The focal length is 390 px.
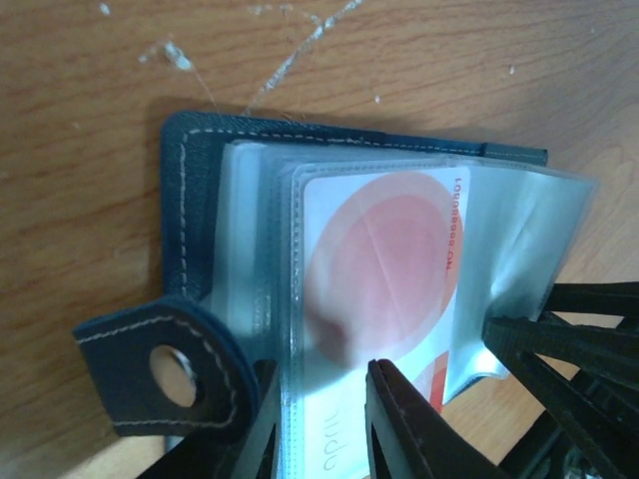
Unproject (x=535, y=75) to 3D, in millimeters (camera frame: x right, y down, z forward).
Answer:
(86, -65, 151)

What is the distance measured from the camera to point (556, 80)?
0.161 m

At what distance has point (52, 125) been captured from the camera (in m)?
0.066

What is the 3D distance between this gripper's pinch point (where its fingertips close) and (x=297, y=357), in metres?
0.014

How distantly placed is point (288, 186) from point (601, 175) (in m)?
0.217

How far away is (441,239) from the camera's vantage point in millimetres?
106

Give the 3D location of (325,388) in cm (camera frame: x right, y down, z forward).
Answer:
(0.2, 3.5, 9.3)

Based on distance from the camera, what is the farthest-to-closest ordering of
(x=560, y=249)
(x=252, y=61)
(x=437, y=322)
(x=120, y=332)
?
(x=560, y=249)
(x=437, y=322)
(x=252, y=61)
(x=120, y=332)

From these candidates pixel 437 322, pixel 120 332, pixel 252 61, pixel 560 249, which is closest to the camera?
pixel 120 332

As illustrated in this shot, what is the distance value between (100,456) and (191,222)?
0.057 m

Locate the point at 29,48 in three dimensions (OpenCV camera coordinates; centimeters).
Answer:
(-4.6, -3.1, 6.2)

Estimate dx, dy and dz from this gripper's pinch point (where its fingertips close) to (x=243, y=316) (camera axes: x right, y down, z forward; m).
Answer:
(-0.017, -0.018, -0.010)

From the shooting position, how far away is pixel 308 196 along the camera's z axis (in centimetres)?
7.7

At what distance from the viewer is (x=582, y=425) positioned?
0.137 meters

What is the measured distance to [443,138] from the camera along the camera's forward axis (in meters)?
0.127

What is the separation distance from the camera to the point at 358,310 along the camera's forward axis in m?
0.093

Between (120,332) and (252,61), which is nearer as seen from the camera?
(120,332)

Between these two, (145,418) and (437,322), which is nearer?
(145,418)

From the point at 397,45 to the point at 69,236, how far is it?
0.305 feet

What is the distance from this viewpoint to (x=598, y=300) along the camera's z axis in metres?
0.155

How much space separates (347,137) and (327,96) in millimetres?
11

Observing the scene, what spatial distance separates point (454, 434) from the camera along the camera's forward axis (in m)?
0.060

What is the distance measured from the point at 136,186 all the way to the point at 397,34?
0.259ft

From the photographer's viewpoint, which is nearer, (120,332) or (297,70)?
(120,332)

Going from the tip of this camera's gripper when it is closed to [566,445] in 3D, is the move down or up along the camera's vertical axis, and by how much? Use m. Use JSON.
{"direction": "down", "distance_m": 0.116}

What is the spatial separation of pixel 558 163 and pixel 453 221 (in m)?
0.110

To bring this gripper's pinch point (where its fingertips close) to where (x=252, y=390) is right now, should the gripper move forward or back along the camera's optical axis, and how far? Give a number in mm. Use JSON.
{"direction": "back", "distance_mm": 36}
